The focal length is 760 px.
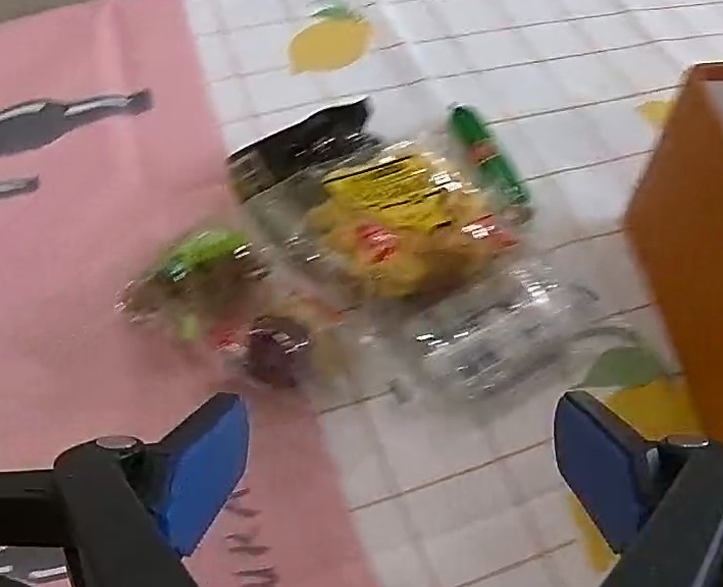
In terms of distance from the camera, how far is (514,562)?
30.8cm

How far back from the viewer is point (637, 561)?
7.0cm

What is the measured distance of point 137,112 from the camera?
0.442 m

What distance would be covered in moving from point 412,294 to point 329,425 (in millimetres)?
73

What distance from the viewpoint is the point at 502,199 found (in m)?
0.384

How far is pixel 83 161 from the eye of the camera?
1.375 feet

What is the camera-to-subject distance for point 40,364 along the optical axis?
348mm

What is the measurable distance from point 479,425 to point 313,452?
0.077 m

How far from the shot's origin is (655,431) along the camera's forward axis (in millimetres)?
344

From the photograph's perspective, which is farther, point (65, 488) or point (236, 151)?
point (236, 151)

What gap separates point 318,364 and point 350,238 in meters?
0.060

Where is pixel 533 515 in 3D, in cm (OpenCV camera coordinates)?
(7.5, 9.9, 32.0)

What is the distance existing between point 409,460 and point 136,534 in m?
0.267

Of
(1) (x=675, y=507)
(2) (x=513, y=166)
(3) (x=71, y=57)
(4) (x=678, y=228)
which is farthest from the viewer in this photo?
(3) (x=71, y=57)

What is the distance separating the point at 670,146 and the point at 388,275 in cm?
15.5

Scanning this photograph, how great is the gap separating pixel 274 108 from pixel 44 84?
0.520 feet

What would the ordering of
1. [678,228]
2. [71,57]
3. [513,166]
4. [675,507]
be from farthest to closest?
[71,57] → [513,166] → [678,228] → [675,507]

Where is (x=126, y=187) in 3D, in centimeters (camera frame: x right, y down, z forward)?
(-13.2, -5.8, 41.0)

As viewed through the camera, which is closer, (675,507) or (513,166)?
(675,507)

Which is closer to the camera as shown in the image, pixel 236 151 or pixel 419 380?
pixel 419 380

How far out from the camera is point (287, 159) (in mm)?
385

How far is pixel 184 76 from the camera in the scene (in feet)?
1.513

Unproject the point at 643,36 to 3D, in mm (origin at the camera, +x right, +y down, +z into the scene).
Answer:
(210, -189, 514)
